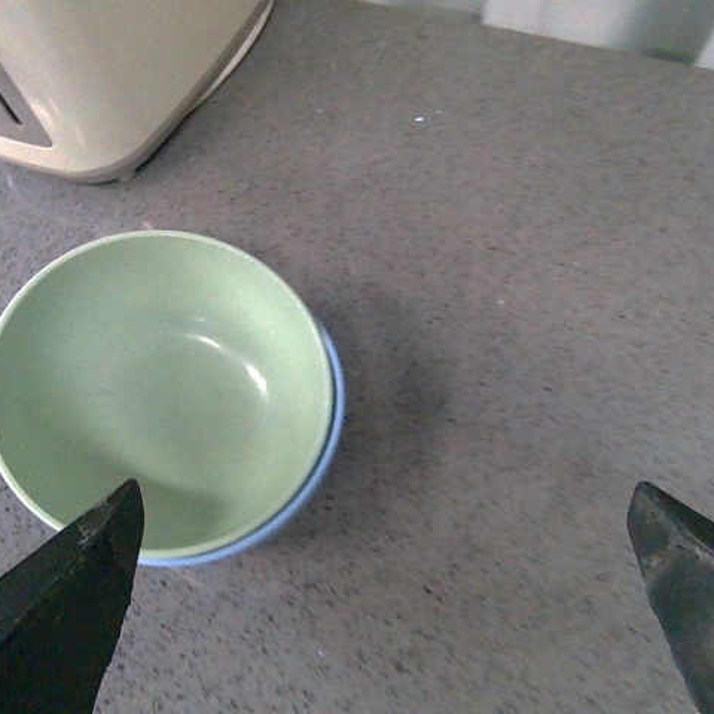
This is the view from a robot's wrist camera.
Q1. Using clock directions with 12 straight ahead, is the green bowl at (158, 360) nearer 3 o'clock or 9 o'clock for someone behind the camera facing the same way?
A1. 9 o'clock.

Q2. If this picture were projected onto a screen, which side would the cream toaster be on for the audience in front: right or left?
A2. Left.

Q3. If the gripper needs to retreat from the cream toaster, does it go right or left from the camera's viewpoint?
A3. Right.

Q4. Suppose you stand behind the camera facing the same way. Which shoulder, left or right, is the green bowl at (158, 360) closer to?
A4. Left.

